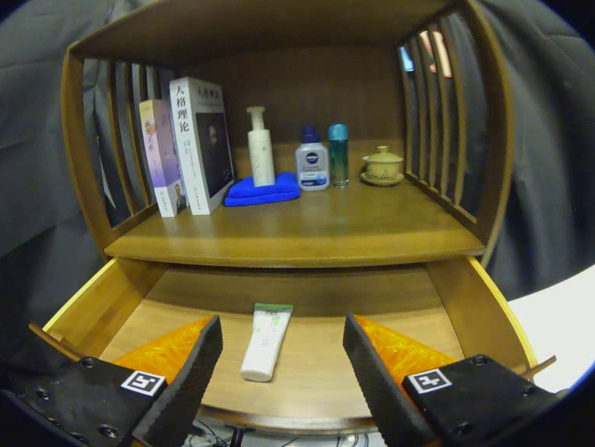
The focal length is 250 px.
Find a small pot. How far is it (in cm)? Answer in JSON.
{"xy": [382, 162], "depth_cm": 44.4}
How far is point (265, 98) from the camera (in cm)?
50.7
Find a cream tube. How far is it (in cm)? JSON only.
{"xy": [271, 315], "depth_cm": 31.6}
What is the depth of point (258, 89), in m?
0.497
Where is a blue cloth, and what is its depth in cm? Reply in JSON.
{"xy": [247, 195], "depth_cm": 43.8}
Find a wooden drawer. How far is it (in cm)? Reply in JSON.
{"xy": [433, 299], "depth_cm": 31.5}
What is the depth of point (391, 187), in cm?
46.5
